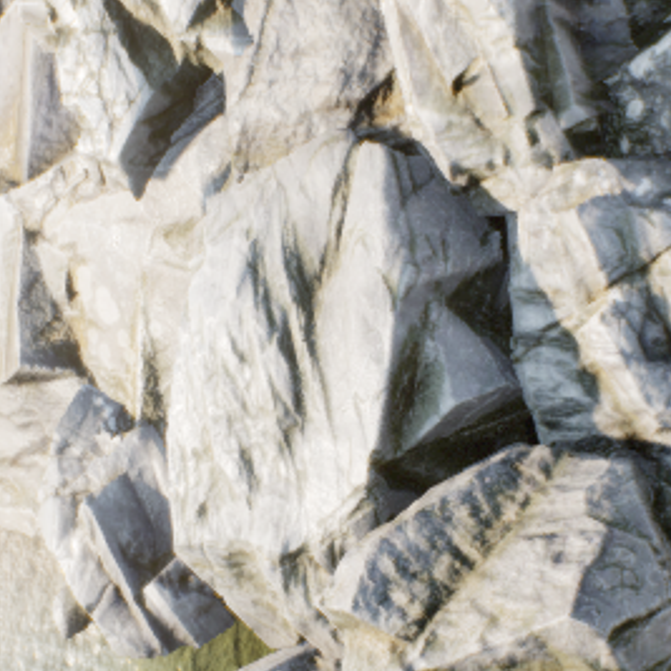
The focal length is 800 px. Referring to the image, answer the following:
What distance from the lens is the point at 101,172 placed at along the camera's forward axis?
1475 cm

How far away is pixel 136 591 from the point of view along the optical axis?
12.6 meters

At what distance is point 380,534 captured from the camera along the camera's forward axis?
8.23 metres

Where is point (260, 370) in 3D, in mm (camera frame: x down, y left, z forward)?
(484, 1009, 10420)

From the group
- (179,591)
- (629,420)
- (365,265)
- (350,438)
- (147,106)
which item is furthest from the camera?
(147,106)

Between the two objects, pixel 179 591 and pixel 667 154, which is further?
pixel 179 591

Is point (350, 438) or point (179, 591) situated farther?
point (179, 591)

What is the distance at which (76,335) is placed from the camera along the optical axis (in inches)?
607

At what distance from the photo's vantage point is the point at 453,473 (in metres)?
9.62

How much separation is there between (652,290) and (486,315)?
6.55 feet

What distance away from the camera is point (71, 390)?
15369 mm

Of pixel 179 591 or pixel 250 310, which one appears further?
pixel 179 591

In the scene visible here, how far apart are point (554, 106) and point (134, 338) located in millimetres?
8220

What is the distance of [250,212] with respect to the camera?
12.0 m

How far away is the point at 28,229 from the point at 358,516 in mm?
10774

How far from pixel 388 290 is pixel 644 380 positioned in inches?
112

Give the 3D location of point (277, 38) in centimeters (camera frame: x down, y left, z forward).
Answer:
(-421, 89, 1205)

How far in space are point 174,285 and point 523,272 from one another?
6.56m

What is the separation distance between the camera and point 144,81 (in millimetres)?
13442

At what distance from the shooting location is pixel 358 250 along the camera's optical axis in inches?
403

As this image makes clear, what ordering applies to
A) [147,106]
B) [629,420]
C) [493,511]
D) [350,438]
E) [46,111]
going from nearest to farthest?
[493,511] → [629,420] → [350,438] → [147,106] → [46,111]

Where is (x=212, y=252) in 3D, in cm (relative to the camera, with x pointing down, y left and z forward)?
(-121, 188, 1210)

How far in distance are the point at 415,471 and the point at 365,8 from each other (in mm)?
6216
